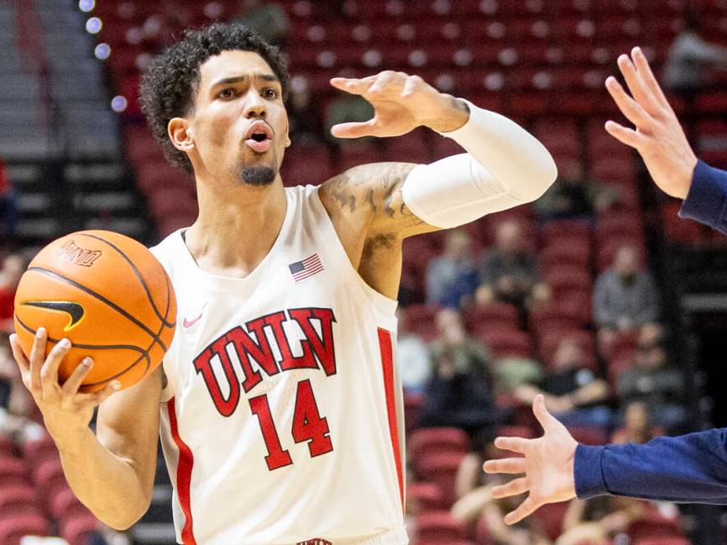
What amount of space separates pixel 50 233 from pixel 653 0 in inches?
359

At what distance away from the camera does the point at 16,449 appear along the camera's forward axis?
17.7 m

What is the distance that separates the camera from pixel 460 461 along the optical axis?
17.1m

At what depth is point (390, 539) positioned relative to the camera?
6.65 meters

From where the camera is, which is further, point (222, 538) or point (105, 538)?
point (105, 538)

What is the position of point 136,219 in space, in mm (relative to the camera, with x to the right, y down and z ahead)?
(-2205, -519, 23232)

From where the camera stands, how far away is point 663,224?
21.7 metres

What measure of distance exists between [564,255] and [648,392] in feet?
10.4

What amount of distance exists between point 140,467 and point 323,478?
2.07 ft

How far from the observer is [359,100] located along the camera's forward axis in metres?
23.9

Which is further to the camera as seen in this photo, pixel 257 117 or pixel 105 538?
pixel 105 538

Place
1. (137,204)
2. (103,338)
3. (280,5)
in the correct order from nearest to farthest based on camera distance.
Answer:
(103,338) < (137,204) < (280,5)

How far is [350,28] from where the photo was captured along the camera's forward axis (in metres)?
27.8

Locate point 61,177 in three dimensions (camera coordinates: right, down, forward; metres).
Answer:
(-3.01, -0.95, 23.81)

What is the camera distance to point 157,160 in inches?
922

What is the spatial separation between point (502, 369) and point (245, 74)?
12.0 metres

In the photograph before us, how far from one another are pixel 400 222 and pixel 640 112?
116 centimetres

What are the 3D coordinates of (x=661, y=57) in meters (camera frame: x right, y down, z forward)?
(3.26, -2.35, 26.12)

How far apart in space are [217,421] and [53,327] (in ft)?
2.45

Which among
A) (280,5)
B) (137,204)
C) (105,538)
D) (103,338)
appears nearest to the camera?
(103,338)

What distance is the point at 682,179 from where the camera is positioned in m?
5.79

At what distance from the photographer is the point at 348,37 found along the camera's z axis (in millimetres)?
27392

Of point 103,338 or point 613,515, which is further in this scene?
point 613,515
